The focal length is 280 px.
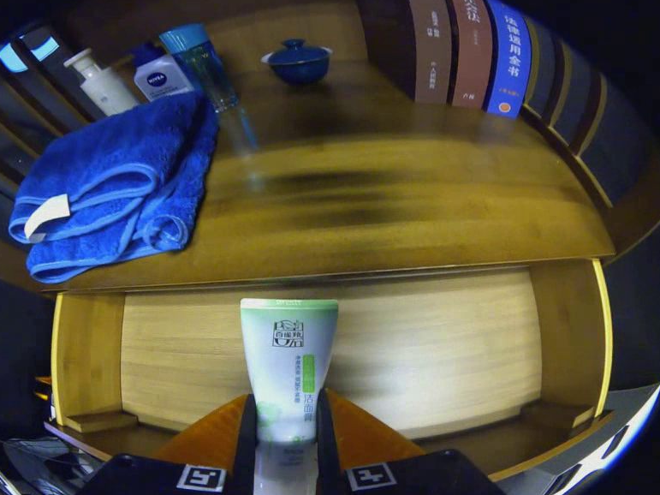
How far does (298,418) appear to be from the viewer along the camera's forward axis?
0.106m

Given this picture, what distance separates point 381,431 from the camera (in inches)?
3.33

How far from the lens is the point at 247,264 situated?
0.540 ft

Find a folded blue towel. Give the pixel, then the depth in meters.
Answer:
[111,185], 0.145 meters

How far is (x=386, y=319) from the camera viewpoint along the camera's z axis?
24.9cm

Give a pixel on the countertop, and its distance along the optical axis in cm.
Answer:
(385, 211), 17.7 cm

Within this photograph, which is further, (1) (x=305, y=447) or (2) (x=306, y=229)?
(2) (x=306, y=229)

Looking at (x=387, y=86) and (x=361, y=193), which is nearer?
(x=361, y=193)

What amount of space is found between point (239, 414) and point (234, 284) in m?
0.092

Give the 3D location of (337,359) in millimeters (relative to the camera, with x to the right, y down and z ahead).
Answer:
(10, 116, 238)

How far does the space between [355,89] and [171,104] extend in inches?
7.32

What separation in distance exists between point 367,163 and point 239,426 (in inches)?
7.90

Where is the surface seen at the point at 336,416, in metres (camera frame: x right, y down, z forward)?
(0.006, 0.081, 0.098)

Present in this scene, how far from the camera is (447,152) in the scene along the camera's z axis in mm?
202

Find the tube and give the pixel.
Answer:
(288,373)

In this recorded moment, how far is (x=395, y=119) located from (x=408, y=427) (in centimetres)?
32.5

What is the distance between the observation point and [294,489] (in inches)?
3.32

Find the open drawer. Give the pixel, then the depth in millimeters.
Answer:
[442,351], 233 millimeters

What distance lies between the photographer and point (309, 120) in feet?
0.767

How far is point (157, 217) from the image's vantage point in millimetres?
154

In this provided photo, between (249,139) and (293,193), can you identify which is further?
(249,139)

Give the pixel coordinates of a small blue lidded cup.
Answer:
(298,61)
